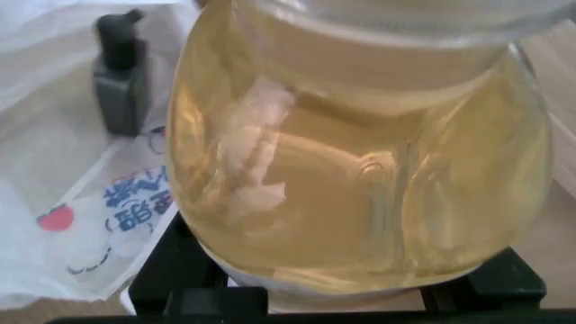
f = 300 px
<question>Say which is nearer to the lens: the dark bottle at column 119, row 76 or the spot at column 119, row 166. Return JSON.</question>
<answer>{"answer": "dark bottle at column 119, row 76"}</answer>
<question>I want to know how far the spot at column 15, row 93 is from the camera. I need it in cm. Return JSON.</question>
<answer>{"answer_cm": 27.9}</answer>
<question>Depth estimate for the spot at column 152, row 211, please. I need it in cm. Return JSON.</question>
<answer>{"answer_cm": 30.6}</answer>
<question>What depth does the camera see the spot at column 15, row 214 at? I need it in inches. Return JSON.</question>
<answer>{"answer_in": 8.1}</answer>
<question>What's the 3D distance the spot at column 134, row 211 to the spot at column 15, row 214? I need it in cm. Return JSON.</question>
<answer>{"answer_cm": 10.3}</answer>
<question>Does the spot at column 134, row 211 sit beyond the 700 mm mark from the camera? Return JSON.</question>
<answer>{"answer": false}</answer>
